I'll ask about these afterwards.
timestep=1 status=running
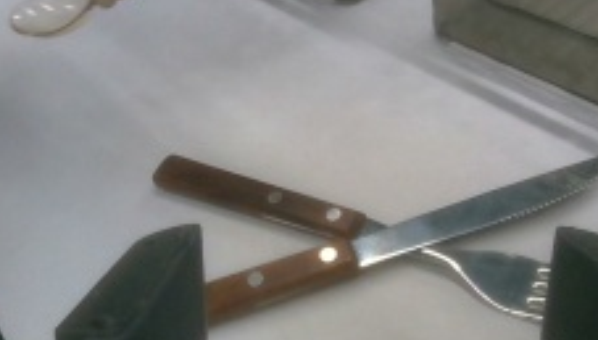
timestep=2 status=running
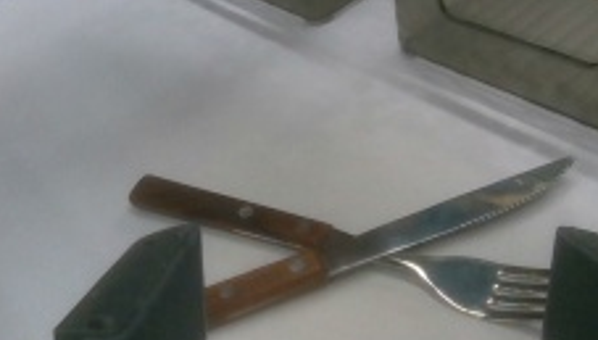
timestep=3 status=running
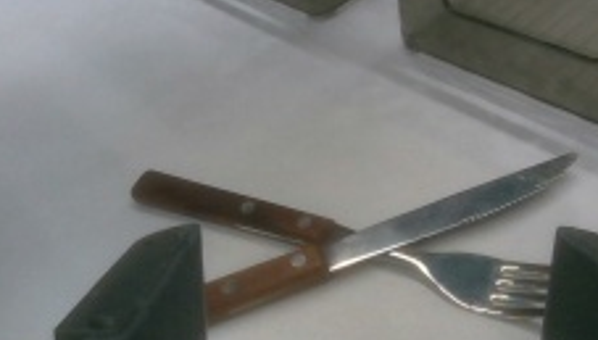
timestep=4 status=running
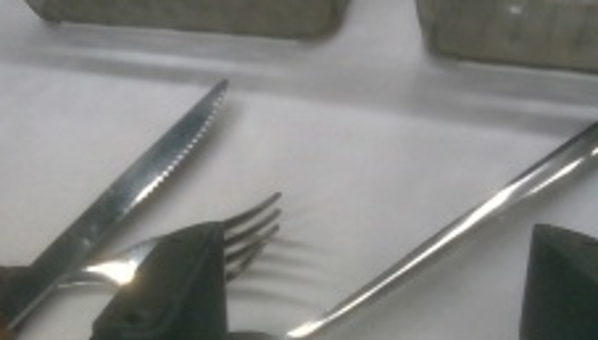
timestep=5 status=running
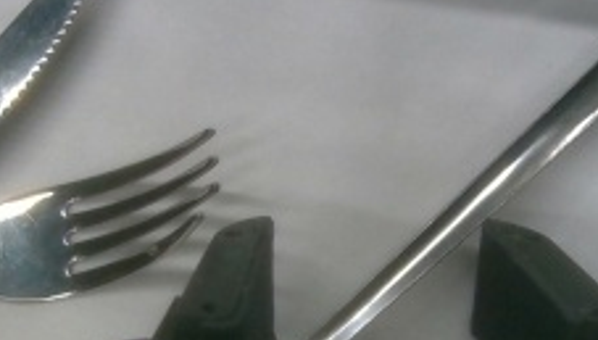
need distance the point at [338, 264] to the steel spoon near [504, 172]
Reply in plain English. I get 3.8 centimeters.
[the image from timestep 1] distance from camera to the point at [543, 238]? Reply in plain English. 20.5 centimeters, roughly.
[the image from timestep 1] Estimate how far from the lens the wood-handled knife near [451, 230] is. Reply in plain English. Its depth is about 20.6 centimeters.
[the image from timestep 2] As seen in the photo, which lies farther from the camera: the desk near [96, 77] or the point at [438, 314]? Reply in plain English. That's the desk near [96, 77].
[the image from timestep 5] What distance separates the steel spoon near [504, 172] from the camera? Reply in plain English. That's 11.4 centimeters.
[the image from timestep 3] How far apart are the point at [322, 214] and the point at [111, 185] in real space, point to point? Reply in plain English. Estimated: 10.9 centimeters.
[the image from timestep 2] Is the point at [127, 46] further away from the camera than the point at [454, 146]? Yes
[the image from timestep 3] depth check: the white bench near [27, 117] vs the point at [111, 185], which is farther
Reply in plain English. That would be the white bench near [27, 117].
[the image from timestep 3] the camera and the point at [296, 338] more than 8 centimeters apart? Yes
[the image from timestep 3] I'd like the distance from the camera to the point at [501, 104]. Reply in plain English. Around 26.6 centimeters.
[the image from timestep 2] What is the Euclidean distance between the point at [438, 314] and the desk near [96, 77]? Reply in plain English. Straight line: 26.0 centimeters.
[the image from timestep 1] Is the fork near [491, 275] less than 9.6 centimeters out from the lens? No
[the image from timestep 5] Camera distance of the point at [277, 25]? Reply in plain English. The point at [277, 25] sits about 13.3 centimeters away.
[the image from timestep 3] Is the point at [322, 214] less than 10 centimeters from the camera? No
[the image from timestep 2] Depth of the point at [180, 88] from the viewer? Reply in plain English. About 33.4 centimeters from the camera.
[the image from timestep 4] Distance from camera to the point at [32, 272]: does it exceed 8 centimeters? Yes
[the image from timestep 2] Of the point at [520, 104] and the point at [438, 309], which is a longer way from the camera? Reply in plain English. The point at [520, 104] lies farther out.
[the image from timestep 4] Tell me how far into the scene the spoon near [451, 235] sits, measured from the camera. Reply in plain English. 15.9 centimeters.
